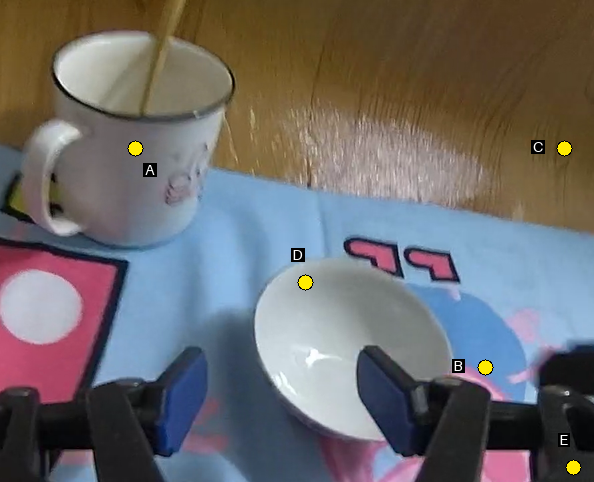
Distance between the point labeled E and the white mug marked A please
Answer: Approx. 19.2 cm
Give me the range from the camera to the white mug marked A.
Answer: Approx. 20.0 cm
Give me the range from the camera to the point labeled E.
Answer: Approx. 6.1 cm
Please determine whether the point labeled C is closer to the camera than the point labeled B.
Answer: No
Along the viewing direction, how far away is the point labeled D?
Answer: Approx. 22.1 cm
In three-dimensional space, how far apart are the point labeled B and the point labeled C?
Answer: Approx. 26.3 cm
